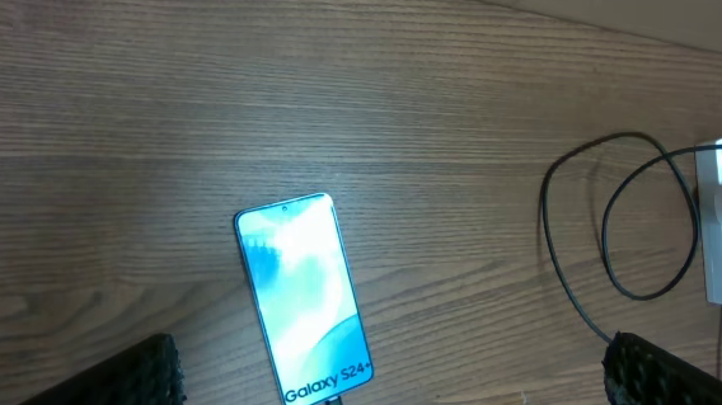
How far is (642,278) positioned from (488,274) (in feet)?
0.71

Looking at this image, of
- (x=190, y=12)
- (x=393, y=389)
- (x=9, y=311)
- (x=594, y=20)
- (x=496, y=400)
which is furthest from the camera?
(x=594, y=20)

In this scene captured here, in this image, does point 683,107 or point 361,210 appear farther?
point 683,107

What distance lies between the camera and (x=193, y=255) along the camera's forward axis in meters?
0.30

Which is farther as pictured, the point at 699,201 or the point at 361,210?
the point at 699,201

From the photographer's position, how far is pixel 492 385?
37.9 cm

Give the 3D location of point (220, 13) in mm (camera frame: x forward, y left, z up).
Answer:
(320, 106, 143)

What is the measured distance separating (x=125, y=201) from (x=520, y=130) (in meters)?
0.35

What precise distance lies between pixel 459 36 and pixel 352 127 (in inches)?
5.72

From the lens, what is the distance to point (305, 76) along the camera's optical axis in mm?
338

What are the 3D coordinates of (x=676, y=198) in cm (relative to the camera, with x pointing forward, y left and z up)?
(48.6, -38.8, 0.5)

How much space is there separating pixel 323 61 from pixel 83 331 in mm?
261

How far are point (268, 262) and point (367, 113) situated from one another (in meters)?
0.15

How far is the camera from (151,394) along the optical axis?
72 millimetres

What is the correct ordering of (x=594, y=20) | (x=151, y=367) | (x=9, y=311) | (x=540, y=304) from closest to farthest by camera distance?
(x=151, y=367), (x=9, y=311), (x=540, y=304), (x=594, y=20)

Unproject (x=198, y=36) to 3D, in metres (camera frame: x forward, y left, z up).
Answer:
(0.313, 0.120, 0.123)

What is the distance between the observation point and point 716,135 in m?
0.52

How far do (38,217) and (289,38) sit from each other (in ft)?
0.71

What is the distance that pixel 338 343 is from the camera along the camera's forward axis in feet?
1.06

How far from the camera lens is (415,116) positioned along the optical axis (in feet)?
1.21

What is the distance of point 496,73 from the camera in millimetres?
404

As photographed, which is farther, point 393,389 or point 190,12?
point 393,389

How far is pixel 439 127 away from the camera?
14.87 inches
